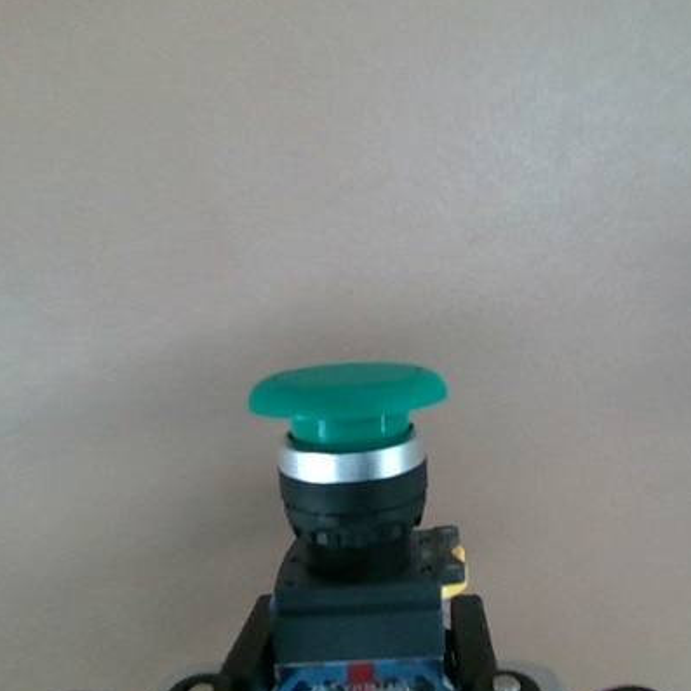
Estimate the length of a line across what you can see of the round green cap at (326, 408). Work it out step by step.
True span ≈ 3.4 cm
Opposite edges: (255, 412), (437, 402)
Span in the image = √((437 − 255)² + (412 − 402)²) = 182 px
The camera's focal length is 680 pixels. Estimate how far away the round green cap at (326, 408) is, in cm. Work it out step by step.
Depth = focal length × true span / span in the image = 680 × 3.4 / 182 = 12.7 cm
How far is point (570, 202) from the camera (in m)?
0.30
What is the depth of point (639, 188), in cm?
29.4
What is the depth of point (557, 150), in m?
0.29
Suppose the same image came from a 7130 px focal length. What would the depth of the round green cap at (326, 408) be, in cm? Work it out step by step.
Depth = focal length × true span / span in the image = 7130 × 3.4 / 182 = 133.2 cm
